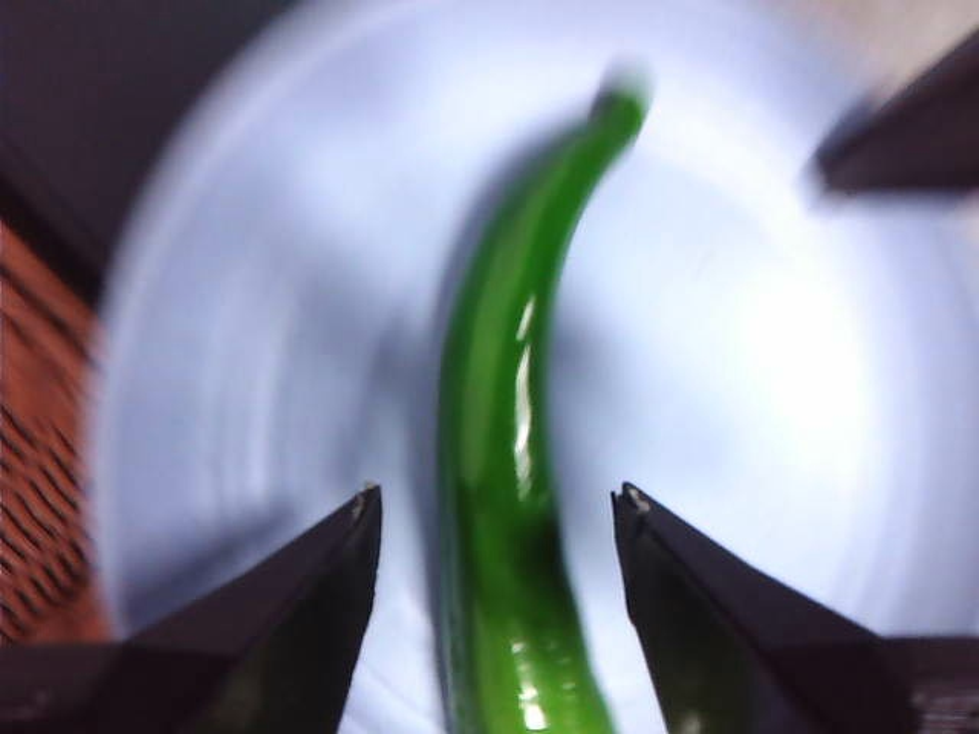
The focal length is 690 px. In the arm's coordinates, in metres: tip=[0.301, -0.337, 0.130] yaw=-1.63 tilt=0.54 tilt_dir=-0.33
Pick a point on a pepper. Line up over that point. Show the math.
Pepper: pixel (517, 673)
Going straight down, the gripper lands at: (478, 502)
Offset right in the image ≈ 0.008 m
Offset up in the image ≈ -0.039 m
Image right, in the arm's axes = (cos(yaw), sin(yaw)) = (cos(-1.63), sin(-1.63)) = (-0.059, -0.998)
Image up, in the arm's axes = (-sin(yaw), cos(yaw)) = (0.998, -0.059)
Move = offset right · image right + offset up · image up = 0.008 · (-0.059, -0.998) + (-0.039) · (0.998, -0.059) = (-0.039, -0.006) m
Goal = tip + move = (0.301, -0.337) + (-0.039, -0.006) = (0.262, -0.343) m
Distance to move = √((-0.039)² + (-0.006)²) = 0.039 m
Lined up already (within 0.02 m)? 0.039 ≥ 0.02, so no
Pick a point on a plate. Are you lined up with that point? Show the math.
Plate: pixel (780, 396)
Going straight down, the gripper lands at: (478, 502)
Offset right in the image ≈ 0.087 m
Offset up in the image ≈ 0.027 m
Image right, in the arm's axes = (cos(yaw), sin(yaw)) = (cos(-1.63), sin(-1.63)) = (-0.059, -0.998)
Image up, in the arm's axes = (-sin(yaw), cos(yaw)) = (0.998, -0.059)
Move = offset right · image right + offset up · image up = 0.087 · (-0.059, -0.998) + 0.027 · (0.998, -0.059) = (0.022, -0.088) m
Goal = tip + move = (0.301, -0.337) + (0.022, -0.088) = (0.323, -0.425) m
Distance to move = √(0.022² + (-0.088)²) = 0.091 m
Lined up (within 0.02 m)? 0.091 ≥ 0.02, so no
